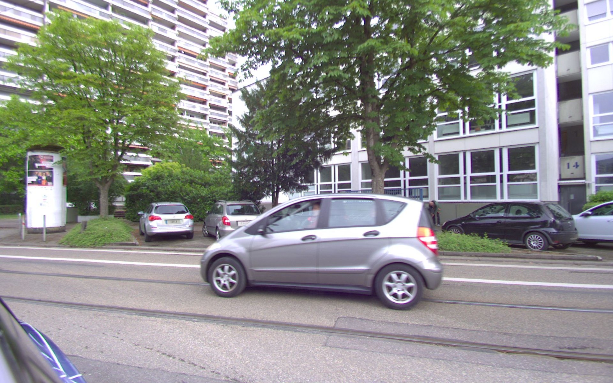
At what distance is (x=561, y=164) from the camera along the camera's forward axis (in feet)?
70.7

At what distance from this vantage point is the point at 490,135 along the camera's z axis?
1754 centimetres

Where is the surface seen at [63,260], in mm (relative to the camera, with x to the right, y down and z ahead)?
(-6158, 1753, 8214)

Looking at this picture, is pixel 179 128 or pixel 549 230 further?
pixel 179 128

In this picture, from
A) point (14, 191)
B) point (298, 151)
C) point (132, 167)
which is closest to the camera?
point (298, 151)

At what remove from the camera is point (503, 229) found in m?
4.08

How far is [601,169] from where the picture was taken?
22.0 metres

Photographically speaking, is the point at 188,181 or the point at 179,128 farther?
the point at 188,181

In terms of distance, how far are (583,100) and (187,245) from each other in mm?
24955

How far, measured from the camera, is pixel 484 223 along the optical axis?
4058mm

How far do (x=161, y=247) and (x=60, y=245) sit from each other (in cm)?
436

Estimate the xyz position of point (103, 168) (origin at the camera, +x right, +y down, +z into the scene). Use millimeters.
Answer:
(-9495, -1016, 15237)

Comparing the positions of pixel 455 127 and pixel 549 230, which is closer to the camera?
pixel 549 230

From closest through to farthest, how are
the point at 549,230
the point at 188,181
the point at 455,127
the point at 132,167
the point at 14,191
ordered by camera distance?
the point at 549,230 → the point at 455,127 → the point at 188,181 → the point at 14,191 → the point at 132,167

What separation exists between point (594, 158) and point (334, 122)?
17767 mm

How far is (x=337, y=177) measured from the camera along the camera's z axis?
80.5 ft

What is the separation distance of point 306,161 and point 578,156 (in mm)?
19003

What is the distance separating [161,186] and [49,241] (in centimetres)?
778

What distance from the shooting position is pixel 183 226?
40.0 ft

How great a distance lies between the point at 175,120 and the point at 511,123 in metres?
17.6

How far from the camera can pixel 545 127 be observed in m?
15.9

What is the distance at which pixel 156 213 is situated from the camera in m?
11.8

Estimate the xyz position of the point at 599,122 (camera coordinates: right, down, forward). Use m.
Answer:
(18.45, -4.10, 19.77)
